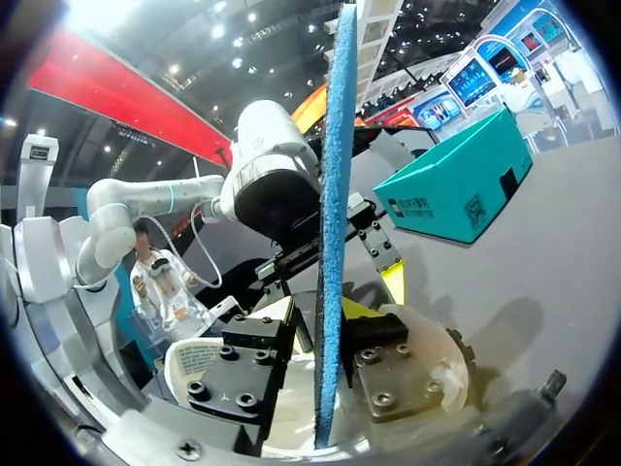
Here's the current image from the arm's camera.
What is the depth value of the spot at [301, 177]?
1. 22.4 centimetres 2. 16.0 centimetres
2
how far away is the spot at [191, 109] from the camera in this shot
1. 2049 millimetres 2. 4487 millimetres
2
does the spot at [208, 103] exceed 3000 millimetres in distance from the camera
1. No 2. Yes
2
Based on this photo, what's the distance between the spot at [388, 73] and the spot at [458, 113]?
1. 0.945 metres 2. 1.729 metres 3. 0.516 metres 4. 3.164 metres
4
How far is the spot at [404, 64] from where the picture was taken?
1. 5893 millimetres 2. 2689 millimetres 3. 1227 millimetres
1
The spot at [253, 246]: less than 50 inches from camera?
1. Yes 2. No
2
